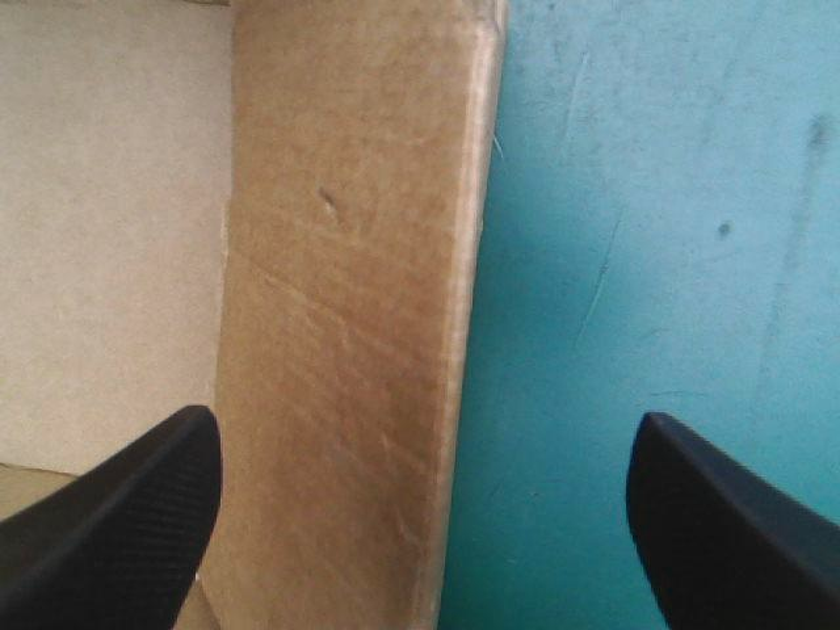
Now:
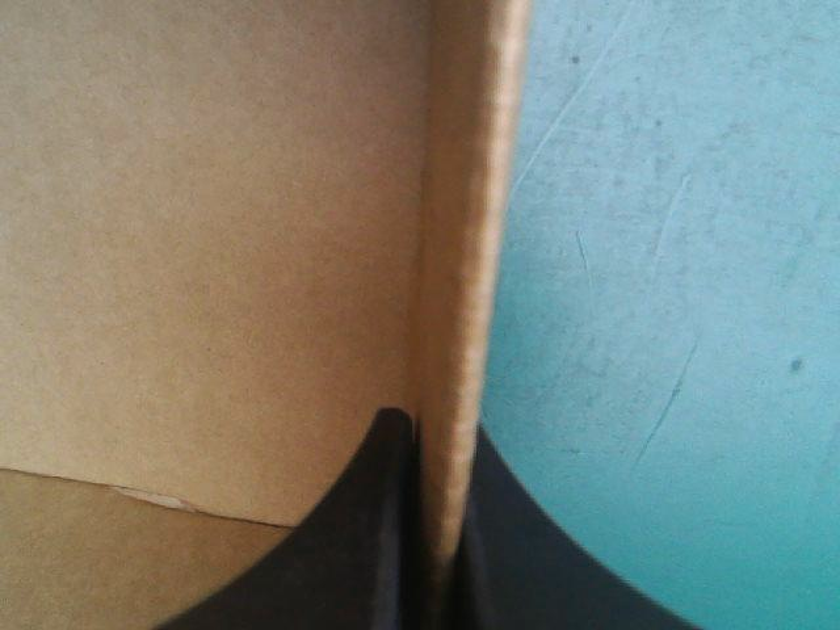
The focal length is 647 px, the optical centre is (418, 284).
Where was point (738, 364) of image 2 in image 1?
[663, 235]
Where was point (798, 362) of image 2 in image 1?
[726, 227]
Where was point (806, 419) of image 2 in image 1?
[743, 283]
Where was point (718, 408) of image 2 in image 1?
[649, 282]
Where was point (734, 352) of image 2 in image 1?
[658, 223]
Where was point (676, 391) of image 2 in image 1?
[605, 269]
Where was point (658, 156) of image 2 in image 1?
[555, 39]
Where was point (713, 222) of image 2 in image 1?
[619, 96]
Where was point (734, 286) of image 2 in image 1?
[649, 158]
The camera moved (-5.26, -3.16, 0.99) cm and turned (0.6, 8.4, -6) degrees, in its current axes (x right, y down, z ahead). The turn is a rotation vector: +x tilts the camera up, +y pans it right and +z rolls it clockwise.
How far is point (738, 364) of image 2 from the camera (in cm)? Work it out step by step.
In image 1: (663, 235)
Lens distortion: small
Without the rotation = (663, 235) rotated by (-0.6, -8.4, 6) degrees = (563, 264)
Disparity in x = 563 − 738 = -175 px
Pixels from centre = 563 − 418 = 145 px
Depth = (focal length × move right − pixels from centre × move ahead) ÷ disparity = (647 × (-5.26) − 145 × 0.99) ÷ (-175) = (-3403.22 − 143.55) ÷ (-175) = -3546.77 ÷ (-175) = 20.3 cm
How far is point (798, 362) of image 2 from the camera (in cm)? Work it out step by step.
In image 1: (726, 227)
Lens distortion: small
Without the rotation = (726, 227) rotated by (-0.6, -8.4, 6) degrees = (620, 263)
Disparity in x = 620 − 798 = -178 px
Pixels from centre = 620 − 418 = 202 px
Depth = (focal length × move right − pixels from centre × move ahead) ÷ disparity = (647 × (-5.26) − 202 × 0.99) ÷ (-178) = (-3403.22 − 199.98) ÷ (-178) = -3603.2 ÷ (-178) = 20.2 cm
